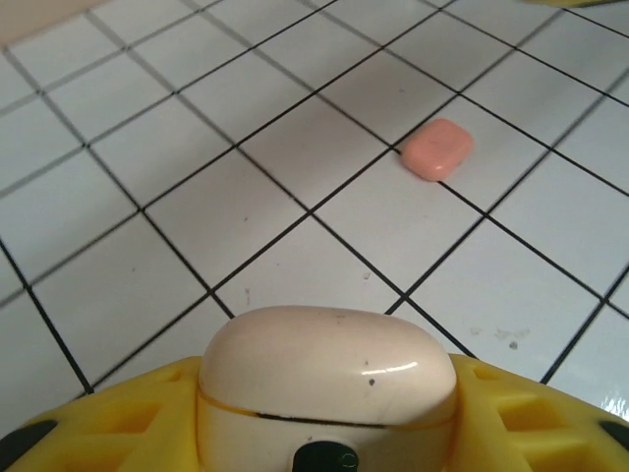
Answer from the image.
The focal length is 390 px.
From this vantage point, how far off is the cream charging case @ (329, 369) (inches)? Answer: 2.7 inches
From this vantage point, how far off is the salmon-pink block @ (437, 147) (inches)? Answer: 12.6 inches
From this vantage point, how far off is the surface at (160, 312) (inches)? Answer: 11.0 inches
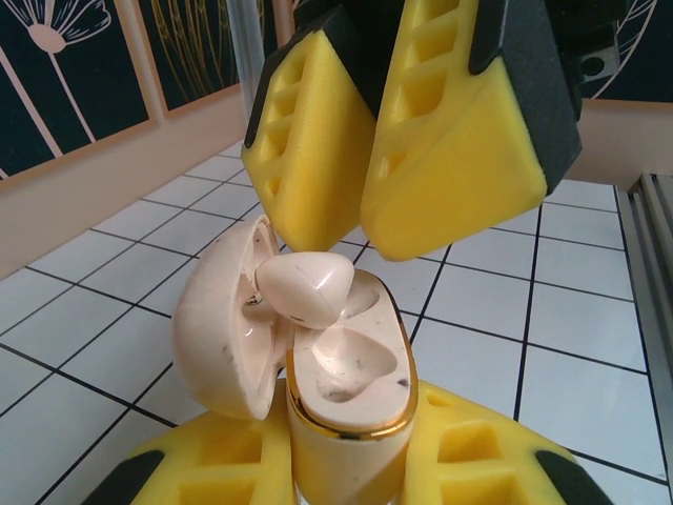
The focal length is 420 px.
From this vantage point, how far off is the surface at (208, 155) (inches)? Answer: 32.1 inches
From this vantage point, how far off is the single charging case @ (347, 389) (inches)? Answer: 2.8 inches
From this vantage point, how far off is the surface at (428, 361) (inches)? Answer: 15.0 inches
